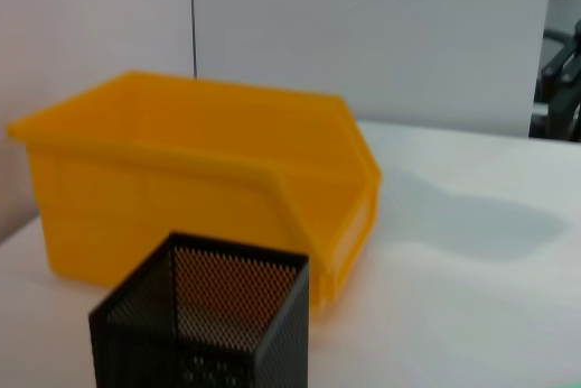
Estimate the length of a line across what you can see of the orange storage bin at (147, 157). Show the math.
True size ≈ 23.8 cm
Edges: (30, 169), (375, 206)
Size in pixels = sqrt((375 - 30)^2 + (206 - 169)^2) = 347 px
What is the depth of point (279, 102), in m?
0.512
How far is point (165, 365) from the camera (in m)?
0.268
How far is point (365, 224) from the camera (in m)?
0.491
